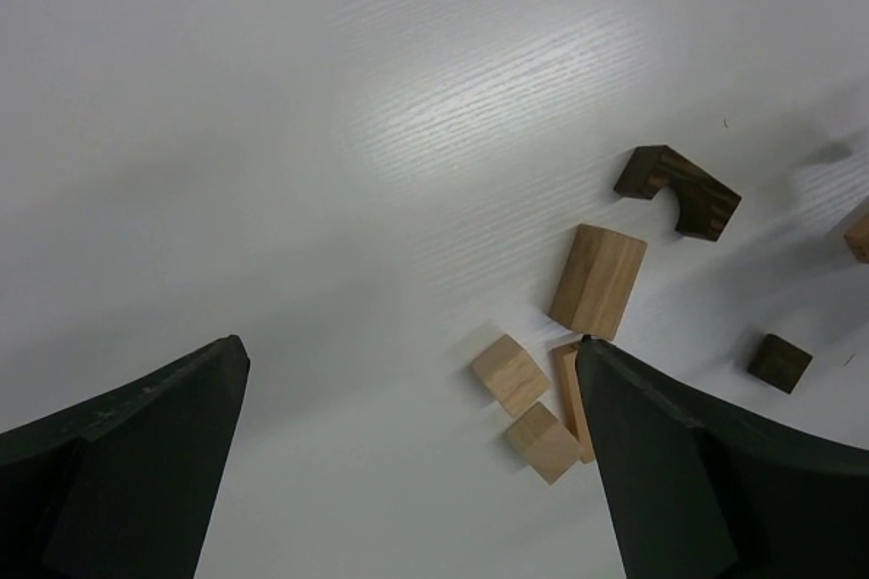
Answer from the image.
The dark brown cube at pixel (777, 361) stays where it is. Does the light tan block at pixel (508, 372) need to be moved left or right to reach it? right
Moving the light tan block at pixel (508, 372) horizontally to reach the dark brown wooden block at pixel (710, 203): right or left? right
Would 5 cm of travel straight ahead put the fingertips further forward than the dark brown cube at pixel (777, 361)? no
